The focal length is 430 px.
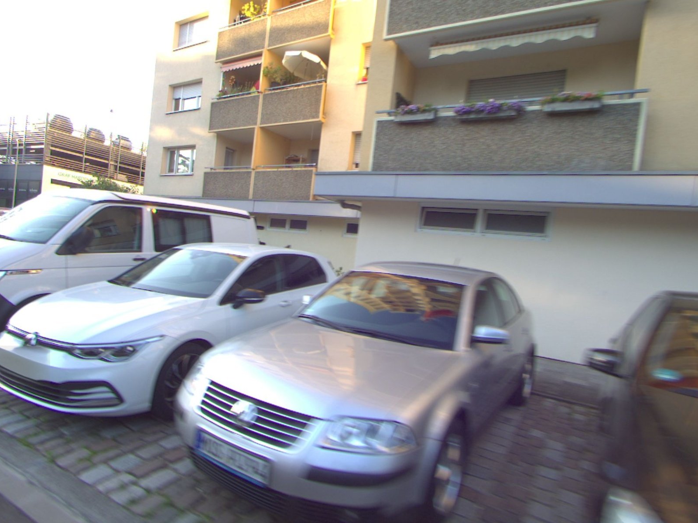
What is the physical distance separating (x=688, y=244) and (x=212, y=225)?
730cm

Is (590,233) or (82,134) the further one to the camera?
(82,134)

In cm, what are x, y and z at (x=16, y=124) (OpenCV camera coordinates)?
(-2861, -1136, 3637)

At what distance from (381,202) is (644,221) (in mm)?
4588

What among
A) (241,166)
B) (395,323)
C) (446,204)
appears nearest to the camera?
(395,323)

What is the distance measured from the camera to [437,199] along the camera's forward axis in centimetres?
778

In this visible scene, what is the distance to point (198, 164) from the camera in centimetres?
1840

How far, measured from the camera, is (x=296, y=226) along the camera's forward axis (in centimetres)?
1732

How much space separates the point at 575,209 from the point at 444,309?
381 centimetres

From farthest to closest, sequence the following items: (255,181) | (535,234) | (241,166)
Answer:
(241,166), (255,181), (535,234)

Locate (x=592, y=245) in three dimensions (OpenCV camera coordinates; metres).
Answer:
(4.02, -0.25, 7.28)

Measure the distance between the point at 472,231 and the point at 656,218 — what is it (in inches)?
111

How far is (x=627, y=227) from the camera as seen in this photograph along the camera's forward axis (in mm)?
7047

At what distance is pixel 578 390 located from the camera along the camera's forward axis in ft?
18.5

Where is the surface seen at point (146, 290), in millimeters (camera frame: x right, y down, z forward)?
(-1965, 272, 4096)

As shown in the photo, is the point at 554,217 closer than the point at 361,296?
No

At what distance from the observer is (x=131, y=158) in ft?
132

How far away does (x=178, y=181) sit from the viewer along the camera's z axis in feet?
62.6

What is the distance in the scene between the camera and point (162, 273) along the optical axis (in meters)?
4.51

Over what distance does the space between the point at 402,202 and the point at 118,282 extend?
224 inches

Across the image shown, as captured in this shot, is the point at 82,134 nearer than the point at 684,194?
No

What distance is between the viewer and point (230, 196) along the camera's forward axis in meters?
16.7

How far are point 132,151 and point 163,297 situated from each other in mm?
41923
